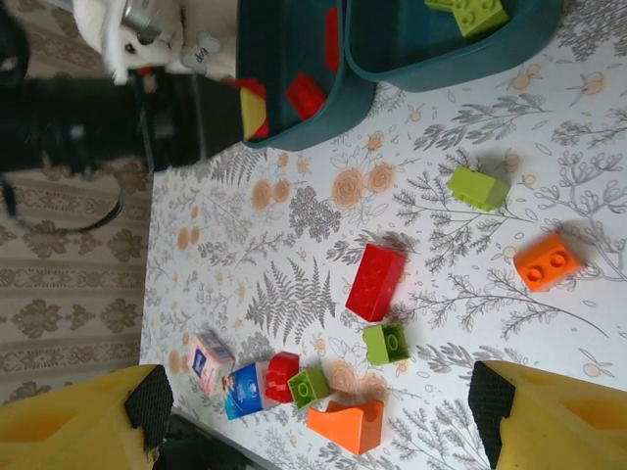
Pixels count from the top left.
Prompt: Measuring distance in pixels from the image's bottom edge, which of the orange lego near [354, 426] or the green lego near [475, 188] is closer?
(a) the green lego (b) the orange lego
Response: (b) the orange lego

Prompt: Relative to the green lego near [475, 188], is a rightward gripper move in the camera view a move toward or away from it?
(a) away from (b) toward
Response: (b) toward

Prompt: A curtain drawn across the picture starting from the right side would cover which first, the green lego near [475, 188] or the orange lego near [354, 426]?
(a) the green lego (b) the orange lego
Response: (a) the green lego

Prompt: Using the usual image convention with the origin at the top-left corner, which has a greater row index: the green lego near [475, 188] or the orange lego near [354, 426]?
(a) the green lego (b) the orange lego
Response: (b) the orange lego

